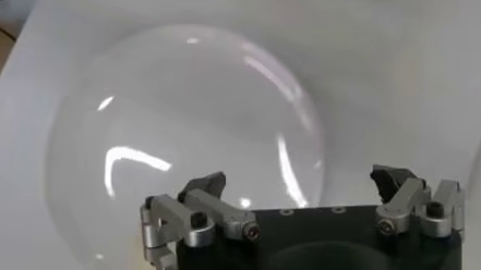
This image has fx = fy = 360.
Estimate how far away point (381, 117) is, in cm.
48.0
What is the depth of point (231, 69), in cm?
43.5
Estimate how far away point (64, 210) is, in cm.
40.2
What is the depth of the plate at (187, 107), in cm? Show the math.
True size: about 31.8 cm
Edge pixels: (48, 208), (298, 84)
Size in pixels = sqrt((298 - 48)^2 + (208 - 84)^2) = 279 px
Depth = focal length * true size / size in pixels = 360 * 31.8 / 279 = 41.0 cm
